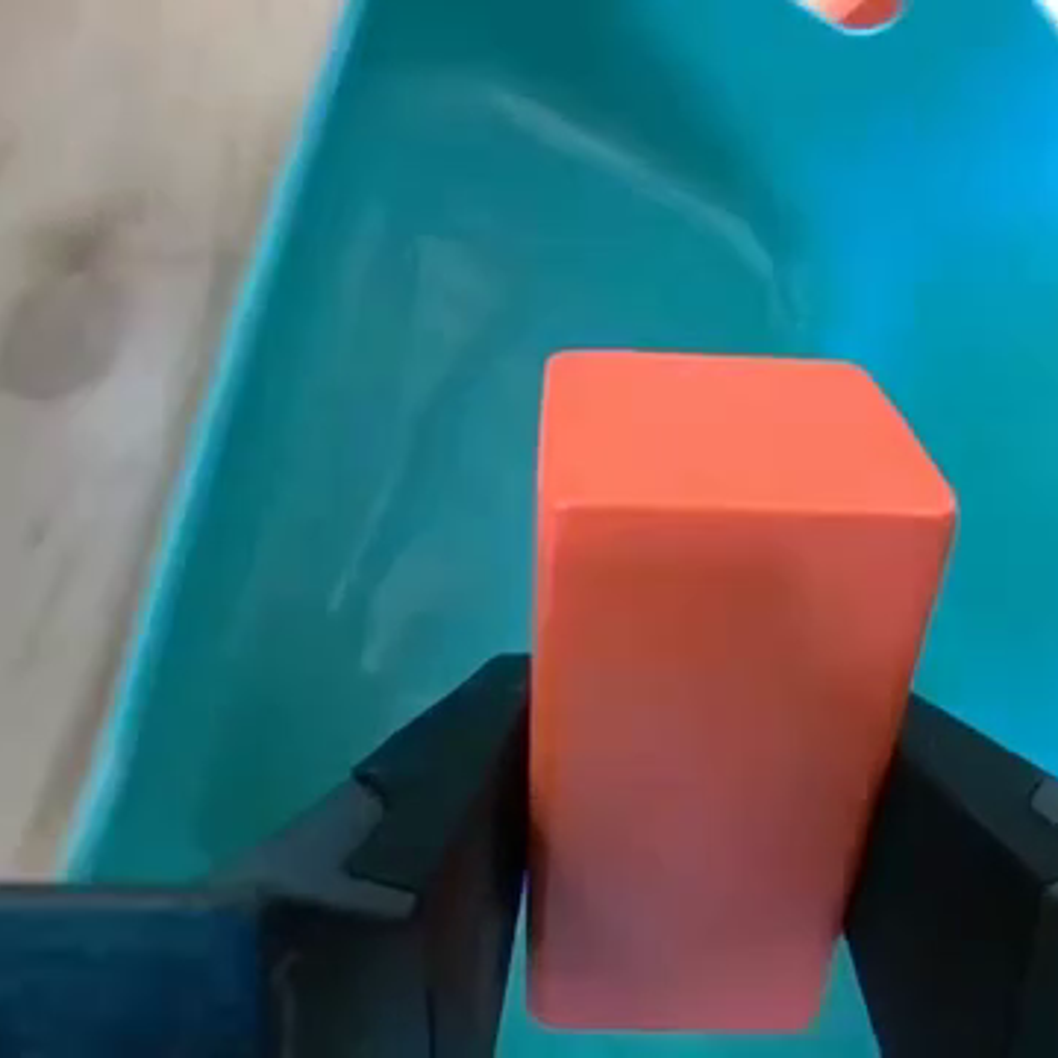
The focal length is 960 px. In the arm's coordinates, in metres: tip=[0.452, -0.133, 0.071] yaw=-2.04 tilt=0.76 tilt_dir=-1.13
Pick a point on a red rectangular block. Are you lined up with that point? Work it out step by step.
Red rectangular block: pixel (730, 683)
Spot straight below the gripper: (429, 724)
Offset right in the picture ≈ -0.017 m, ignoring height (the point only appears right of the landing spot because of the viewpoint)
Offset up in the picture ≈ 0.000 m
Picture right, in the arm's axes = (cos(yaw), sin(yaw)) = (cos(-2.04), sin(-2.04)) = (-0.452, -0.892)
Picture up, in the arm's axes = (-sin(yaw), cos(yaw)) = (0.892, -0.452)
Move = offset right × picture right + offset up × picture up = -0.017 × (-0.452, -0.892) + 0.000 × (0.892, -0.452) = (0.008, 0.015) m
New position = tip + move = (0.452, -0.133) + (0.008, 0.015) = (0.460, -0.118) m
Distance to move = √(0.008² + 0.015²) = 0.017 m
Lined up (within 0.02 m)? 0.017 < 0.02, so yes
